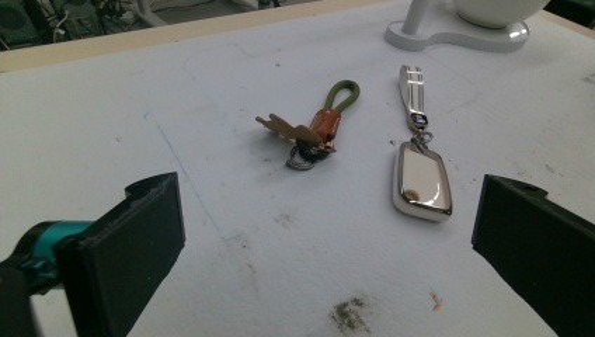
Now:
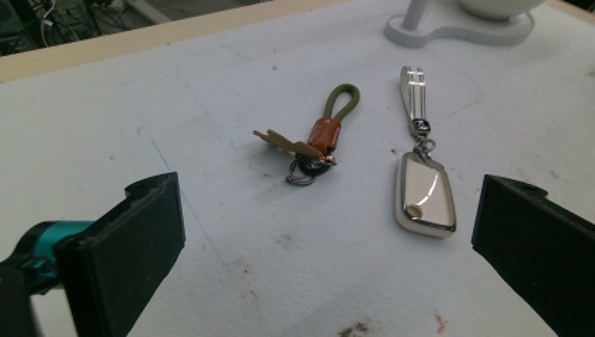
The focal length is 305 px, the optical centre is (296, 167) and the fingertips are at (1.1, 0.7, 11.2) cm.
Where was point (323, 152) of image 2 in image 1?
[323, 138]
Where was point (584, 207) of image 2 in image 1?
[579, 200]
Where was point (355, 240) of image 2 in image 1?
[353, 222]
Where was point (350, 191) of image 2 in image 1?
[348, 177]
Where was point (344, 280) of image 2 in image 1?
[341, 257]
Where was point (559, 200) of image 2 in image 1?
[554, 192]
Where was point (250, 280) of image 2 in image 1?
[248, 254]
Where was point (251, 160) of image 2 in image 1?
[253, 146]
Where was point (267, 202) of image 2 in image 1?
[267, 184]
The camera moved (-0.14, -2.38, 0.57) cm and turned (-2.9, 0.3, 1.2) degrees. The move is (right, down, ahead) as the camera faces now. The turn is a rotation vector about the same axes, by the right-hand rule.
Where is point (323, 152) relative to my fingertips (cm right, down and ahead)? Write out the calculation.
Match in image 1: (323, 138)
Lens distortion: small
Without the rotation = (323, 138) rotated by (2.9, -0.3, -1.2) degrees = (321, 122)
Parallax in y = 122 − 152 = -30 px
Pixels from centre = 122 − 167 = -45 px
Depth = (focal length × move down − pixels from centre × move ahead) / parallax = (305 × (-2.38) − (-45) × 0.57) / (-30) = (-725.9 − (-25.65)) / (-30) = -700.25 / (-30) = 23.3 cm
Right of the camera = (x − centre x) × depth / focal length = (323 − 296) × 23.3 / 305 = 2.1 cm
Down from the camera = (y − centre y) × depth / focal length = (152 − 167) × 23.3 / 305 = -1.1 cm
From the fingertips = (right, down, depth) − fingertips = (2.1, -1.1, 23.3) − (1.1, 0.7, 11.2) = (1.0, -1.8, 12.1) cm
Between the fingers? no
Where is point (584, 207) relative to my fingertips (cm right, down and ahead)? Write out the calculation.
Match in image 1: (579, 200)
Lens distortion: small
Without the rotation = (579, 200) rotated by (2.9, -0.3, -1.2) degrees = (575, 178)
Parallax in y = 178 − 207 = -29 px
Pixels from centre = 178 − 167 = 11 px
Depth = (focal length × move down − pixels from centre × move ahead) / parallax = (305 × (-2.38) − 11 × 0.57) / (-29) = (-725.9 − 6.27) / (-29) = -732.17 / (-29) = 25.2 cm
Right of the camera ≈ 24.1 cm
Down from the camera ≈ 3.3 cm
From the fingertips = (right, down, depth) − fingertips = (24.1, 3.3, 25.2) − (1.1, 0.7, 11.2) = (23.0, 2.6, 14.0) cm
Between the fingers? no
